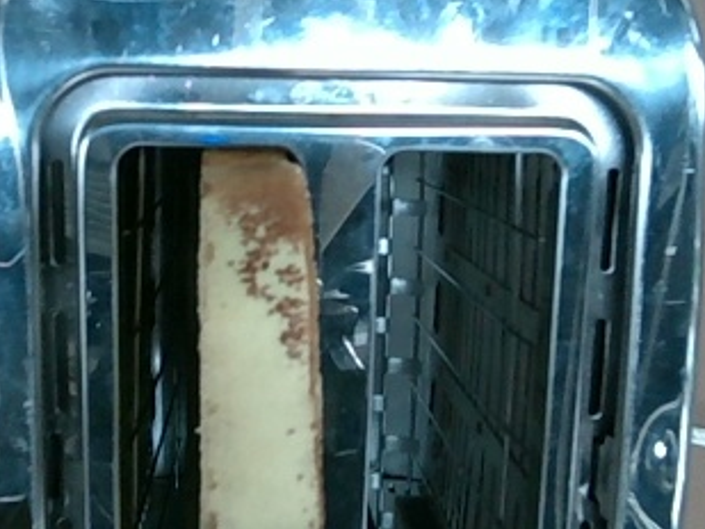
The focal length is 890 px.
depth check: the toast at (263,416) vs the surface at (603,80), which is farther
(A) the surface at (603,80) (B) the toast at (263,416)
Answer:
A
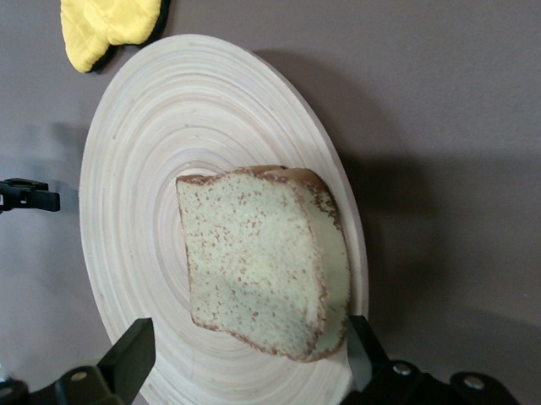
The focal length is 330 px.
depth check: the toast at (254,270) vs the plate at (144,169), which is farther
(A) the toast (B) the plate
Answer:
B
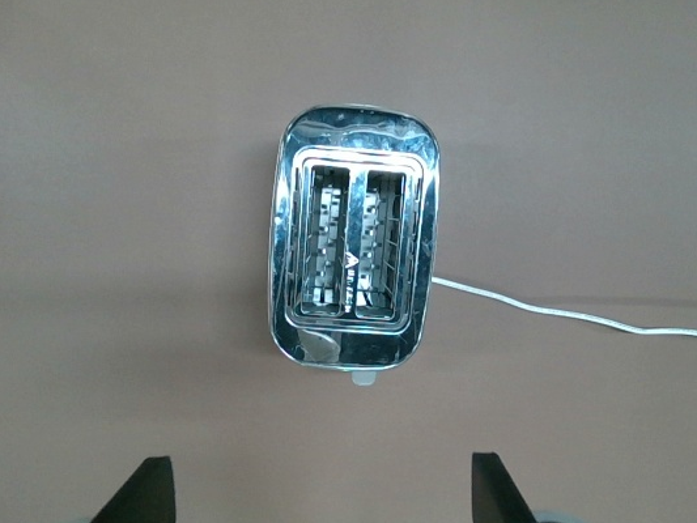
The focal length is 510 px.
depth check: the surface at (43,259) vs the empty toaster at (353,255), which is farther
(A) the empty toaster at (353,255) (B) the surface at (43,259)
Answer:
B
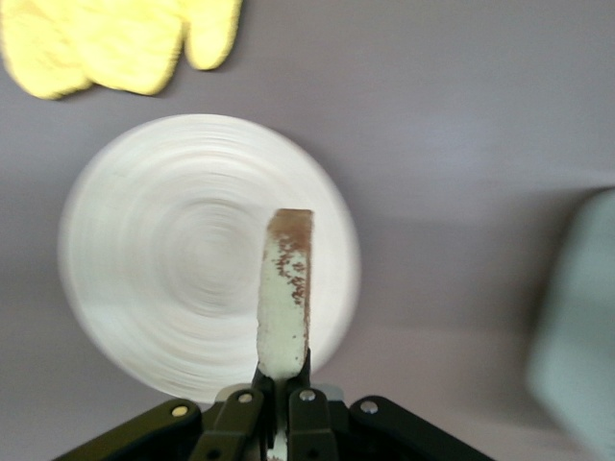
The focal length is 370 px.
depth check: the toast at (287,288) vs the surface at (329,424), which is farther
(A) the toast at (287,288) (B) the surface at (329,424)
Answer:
A
